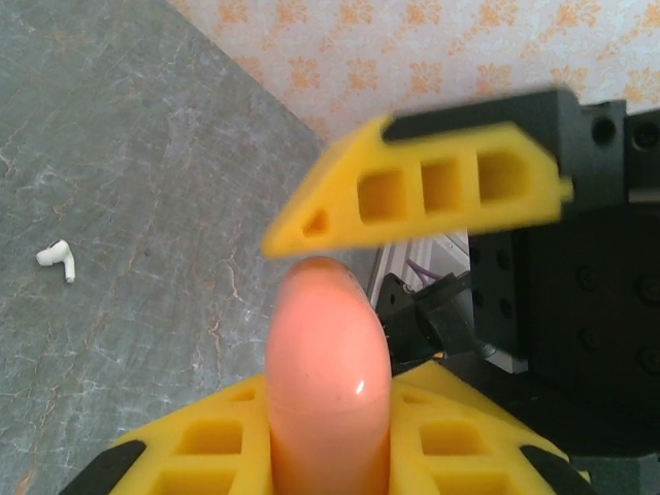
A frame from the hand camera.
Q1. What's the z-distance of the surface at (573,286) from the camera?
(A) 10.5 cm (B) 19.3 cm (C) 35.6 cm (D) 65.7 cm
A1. A

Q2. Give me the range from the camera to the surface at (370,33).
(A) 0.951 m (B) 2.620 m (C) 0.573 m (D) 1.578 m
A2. C

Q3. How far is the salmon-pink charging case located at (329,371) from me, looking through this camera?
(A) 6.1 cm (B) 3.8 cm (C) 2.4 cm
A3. A

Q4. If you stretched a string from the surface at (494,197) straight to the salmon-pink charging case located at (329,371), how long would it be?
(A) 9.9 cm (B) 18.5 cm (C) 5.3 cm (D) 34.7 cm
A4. C

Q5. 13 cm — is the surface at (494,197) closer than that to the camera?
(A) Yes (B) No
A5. A

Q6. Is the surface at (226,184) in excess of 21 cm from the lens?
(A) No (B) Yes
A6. B

